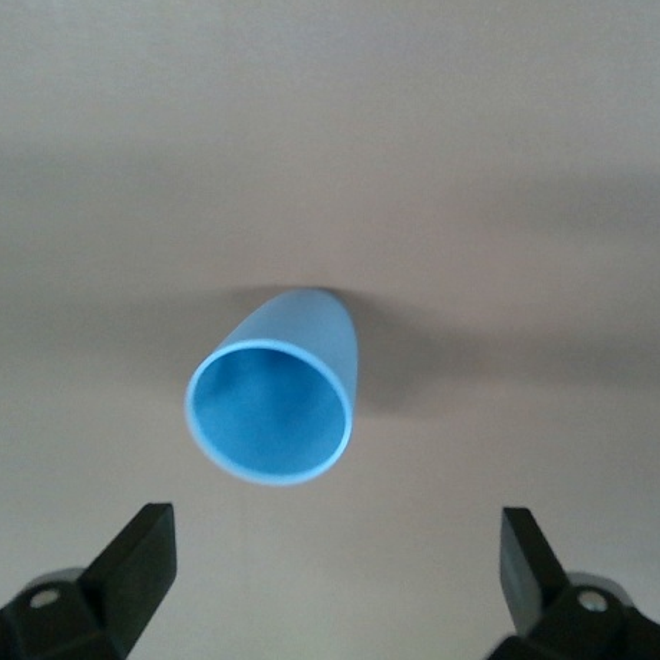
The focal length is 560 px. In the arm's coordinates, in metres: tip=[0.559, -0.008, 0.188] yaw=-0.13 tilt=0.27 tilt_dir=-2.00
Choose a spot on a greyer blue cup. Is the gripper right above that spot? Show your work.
Greyer blue cup: at (269, 401)
Where the gripper would land: (383, 299)
Offset right in the image ≈ -0.063 m
Offset up in the image ≈ -0.047 m
Image right, in the arm's axes = (cos(yaw), sin(yaw)) = (cos(-0.13), sin(-0.13)) = (0.992, -0.130)
Image up, in the arm's axes = (-sin(yaw), cos(yaw)) = (0.130, 0.992)
Move = offset right × image right + offset up × image up = -0.063 × (0.992, -0.130) + (-0.047) × (0.130, 0.992) = (-0.069, -0.038) m
Goal = tip + move = (0.559, -0.008) + (-0.069, -0.038) = (0.490, -0.046) m
Length of the move = √((-0.069)² + (-0.038)²) = 0.079 m
Lined up (within 0.02 m)? 0.079 ≥ 0.02, so no
